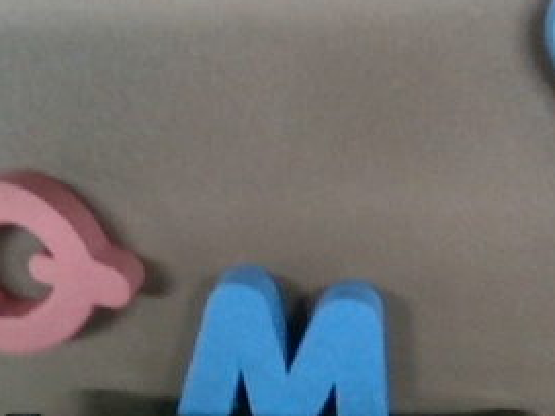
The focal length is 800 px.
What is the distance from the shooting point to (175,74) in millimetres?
137

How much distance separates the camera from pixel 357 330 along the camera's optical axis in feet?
0.454

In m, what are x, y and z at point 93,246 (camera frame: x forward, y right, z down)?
(0.143, -0.032, 0.007)

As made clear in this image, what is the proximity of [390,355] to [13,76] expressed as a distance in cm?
8.4

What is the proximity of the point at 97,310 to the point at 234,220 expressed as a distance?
3.3 cm

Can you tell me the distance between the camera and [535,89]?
0.420 ft

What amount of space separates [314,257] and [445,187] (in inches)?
1.05

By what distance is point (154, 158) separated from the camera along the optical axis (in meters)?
0.142

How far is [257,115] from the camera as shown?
13.7cm

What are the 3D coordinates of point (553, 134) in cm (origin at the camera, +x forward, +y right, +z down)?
(13.0, 4.6, -1.2)

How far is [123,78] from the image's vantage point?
138mm

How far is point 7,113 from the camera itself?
144 millimetres

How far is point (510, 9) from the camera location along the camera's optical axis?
125 millimetres

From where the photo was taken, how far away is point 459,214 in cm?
13.7

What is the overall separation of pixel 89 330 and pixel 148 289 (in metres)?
0.015

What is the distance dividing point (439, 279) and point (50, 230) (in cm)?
6.9

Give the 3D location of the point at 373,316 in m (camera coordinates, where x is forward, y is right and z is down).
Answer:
(0.137, 0.017, 0.019)

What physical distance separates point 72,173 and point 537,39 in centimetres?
8.4
